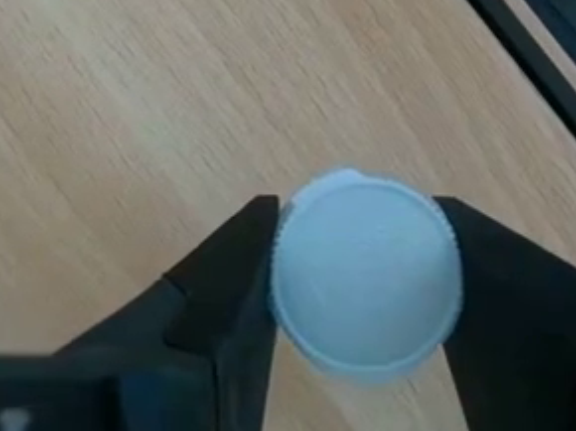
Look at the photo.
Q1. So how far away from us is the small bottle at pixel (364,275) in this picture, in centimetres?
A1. 8.8 centimetres.

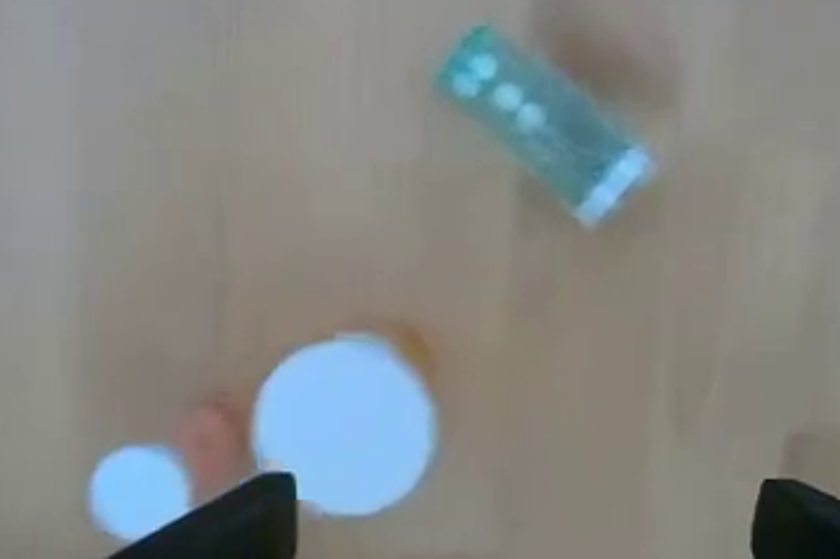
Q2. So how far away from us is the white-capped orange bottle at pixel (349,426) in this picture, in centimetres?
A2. 20.8 centimetres.

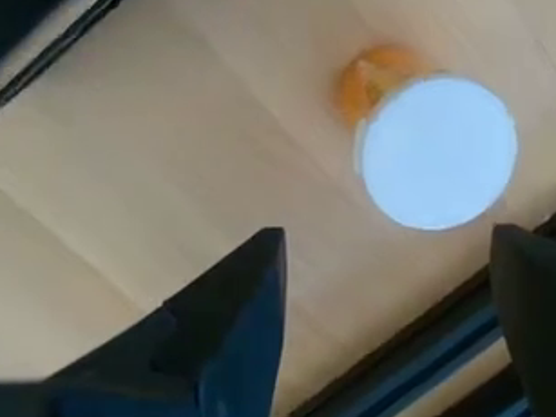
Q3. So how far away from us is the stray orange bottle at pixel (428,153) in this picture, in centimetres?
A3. 15.6 centimetres.

